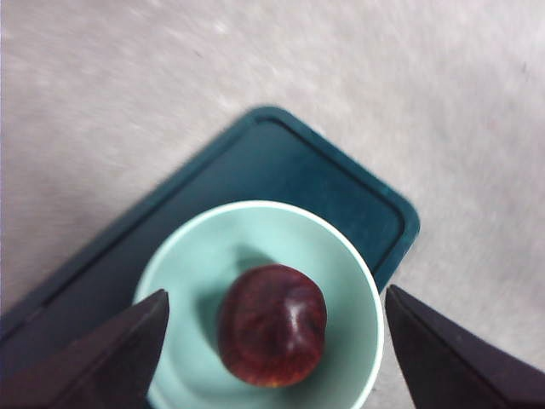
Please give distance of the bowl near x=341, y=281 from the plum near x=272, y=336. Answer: My estimate is 5.6 centimetres.
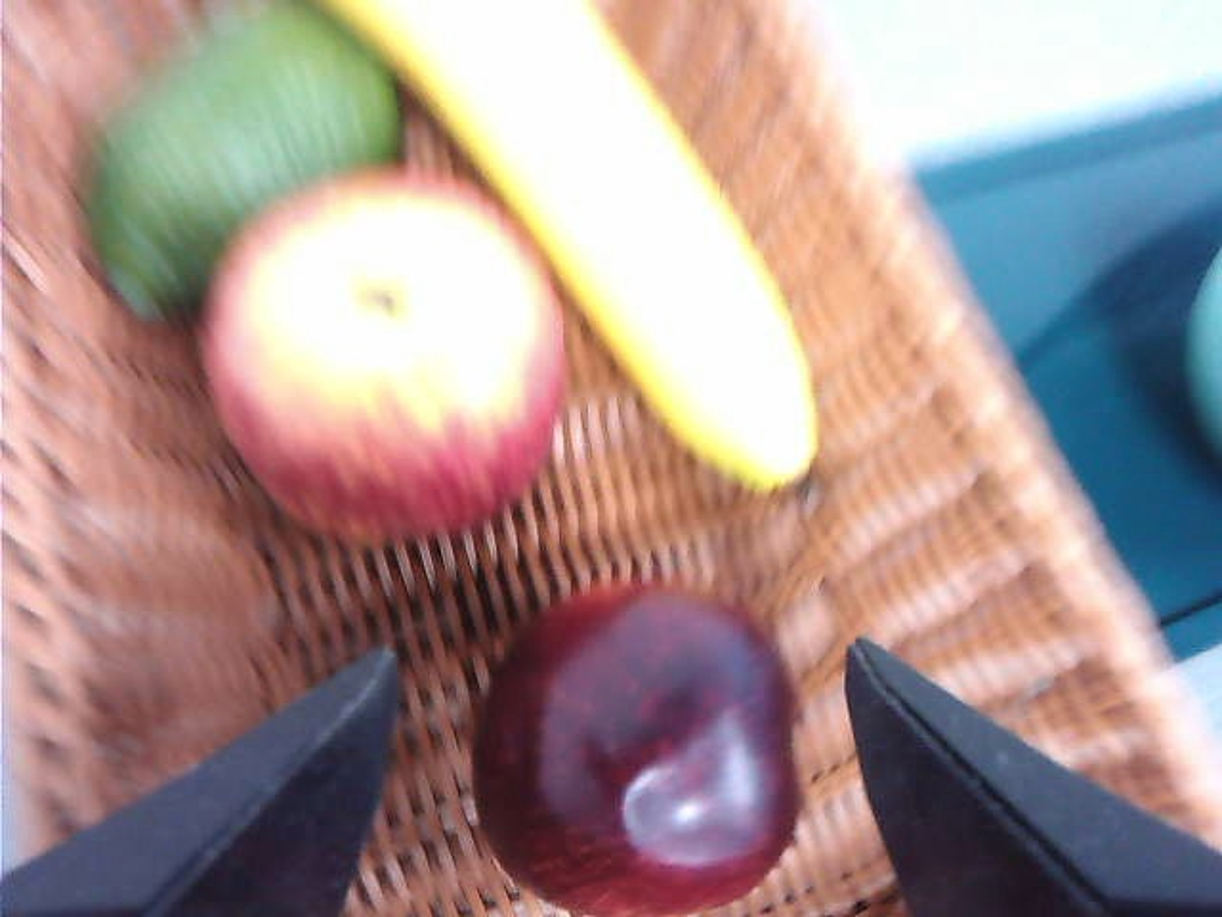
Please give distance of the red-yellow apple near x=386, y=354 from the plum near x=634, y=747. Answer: My estimate is 7.9 centimetres.
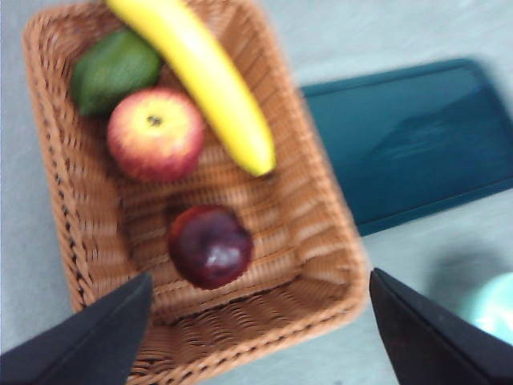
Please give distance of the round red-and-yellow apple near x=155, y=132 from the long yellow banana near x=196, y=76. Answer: My estimate is 6.5 centimetres.
